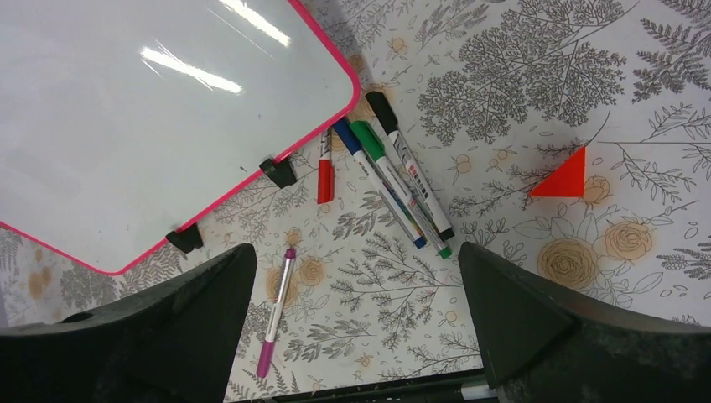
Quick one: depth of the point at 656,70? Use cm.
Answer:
23.6 centimeters
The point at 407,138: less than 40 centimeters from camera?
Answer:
Yes
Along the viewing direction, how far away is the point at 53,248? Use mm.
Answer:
427 millimeters
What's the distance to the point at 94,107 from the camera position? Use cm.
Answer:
30.2 centimeters
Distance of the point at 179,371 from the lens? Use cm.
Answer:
8.8 centimeters
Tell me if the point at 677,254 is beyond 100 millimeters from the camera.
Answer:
Yes
